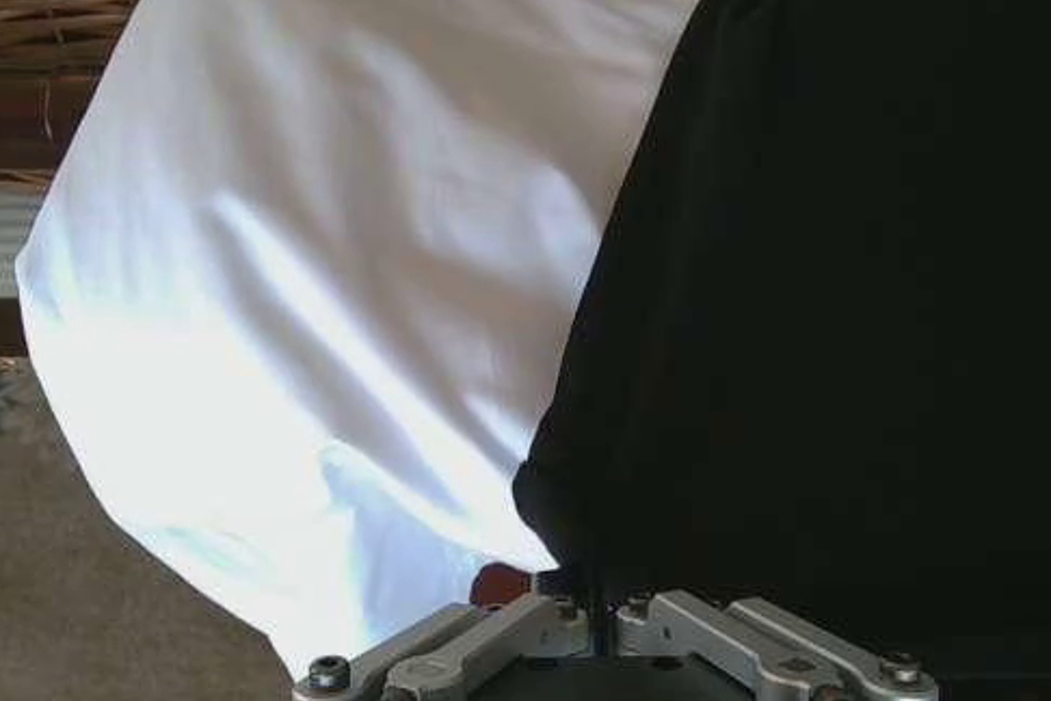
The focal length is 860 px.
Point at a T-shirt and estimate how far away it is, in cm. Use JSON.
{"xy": [926, 247], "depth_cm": 29.5}
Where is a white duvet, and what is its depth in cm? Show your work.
Location: (342, 226)
Endpoints: (75, 143), (580, 287)
Size in pixels = √((580 - 75)² + (287 - 143)²) = 525 px
Actual size ≈ 17.5 cm
Distance = focal length · actual size / size in pixels = 860 · 17.5 / 525 = 28.7 cm
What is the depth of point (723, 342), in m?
0.274
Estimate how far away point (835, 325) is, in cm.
28.3
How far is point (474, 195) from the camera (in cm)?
28.2
